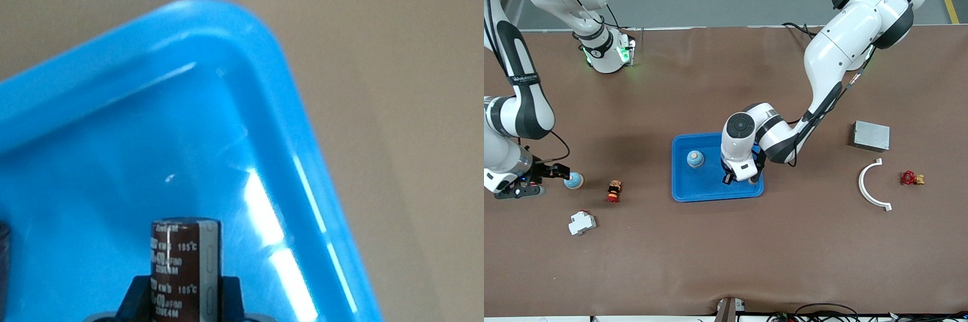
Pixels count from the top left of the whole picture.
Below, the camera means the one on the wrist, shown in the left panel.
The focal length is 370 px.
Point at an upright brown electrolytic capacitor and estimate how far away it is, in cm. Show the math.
Position in the image: (184, 277)
Edge pixels: (150, 280), (219, 280)
Size in pixels = 219 - 150 = 69 px
Actual size: about 2.8 cm
Distance from the camera = focal length * actual size / size in pixels = 370 * 2.8 / 69 = 15.0 cm
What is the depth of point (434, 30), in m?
0.183
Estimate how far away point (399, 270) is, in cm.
20.8
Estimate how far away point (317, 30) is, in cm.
18.0
